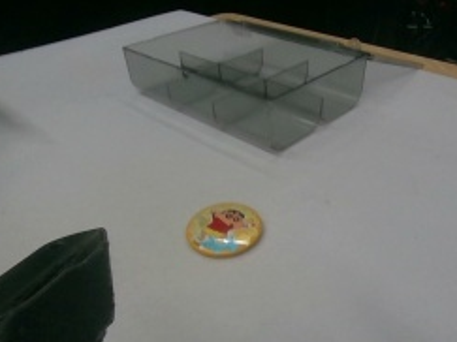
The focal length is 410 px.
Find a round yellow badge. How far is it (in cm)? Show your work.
Location: (226, 226)
Edges: (187, 230), (262, 230)
Apparent size = 262 - 187 = 75 px
Real size ≈ 4.4 cm
Depth = focal length · real size / apparent size = 410 · 4.4 / 75 = 24.1 cm
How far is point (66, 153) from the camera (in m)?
0.316
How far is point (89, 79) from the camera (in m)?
0.430
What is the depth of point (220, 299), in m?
0.204
